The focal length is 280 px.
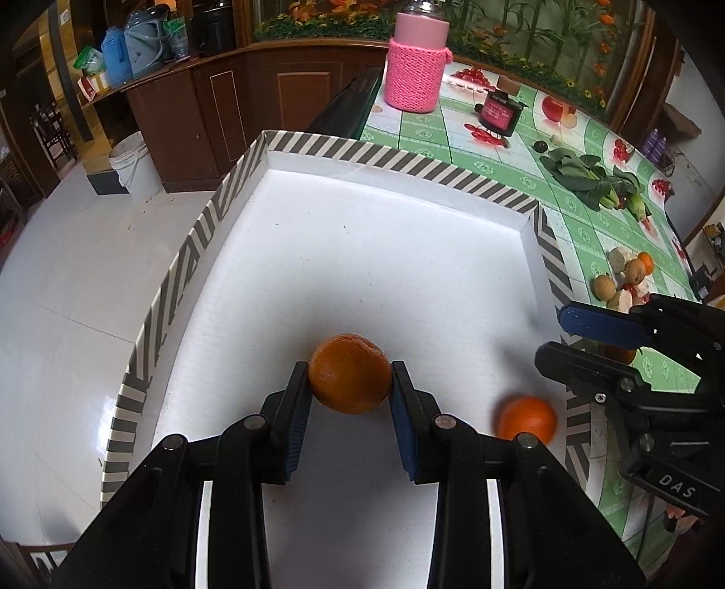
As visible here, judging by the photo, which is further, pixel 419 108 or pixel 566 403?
pixel 419 108

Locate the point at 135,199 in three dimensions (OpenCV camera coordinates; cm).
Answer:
(-131.6, -60.5, 127.3)

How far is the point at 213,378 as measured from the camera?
124 mm

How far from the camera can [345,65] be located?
33.37 inches

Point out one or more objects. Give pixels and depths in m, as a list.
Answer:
- tray (349,150): 0.180 m

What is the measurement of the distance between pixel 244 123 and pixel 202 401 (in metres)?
1.397

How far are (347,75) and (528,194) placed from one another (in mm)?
1054

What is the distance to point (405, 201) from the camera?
0.654ft

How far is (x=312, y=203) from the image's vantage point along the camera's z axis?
187mm

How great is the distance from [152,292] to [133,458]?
1184 mm

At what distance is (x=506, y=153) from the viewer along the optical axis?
11.25 inches

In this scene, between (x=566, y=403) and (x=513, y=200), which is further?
(x=513, y=200)

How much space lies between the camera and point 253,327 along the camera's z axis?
0.140m

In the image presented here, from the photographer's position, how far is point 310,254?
6.56 inches

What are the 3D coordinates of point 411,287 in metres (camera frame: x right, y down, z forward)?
(0.037, -0.006, 0.164)

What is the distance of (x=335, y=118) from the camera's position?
279 millimetres

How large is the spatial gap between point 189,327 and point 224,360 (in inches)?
1.10

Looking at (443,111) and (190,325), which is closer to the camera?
(190,325)
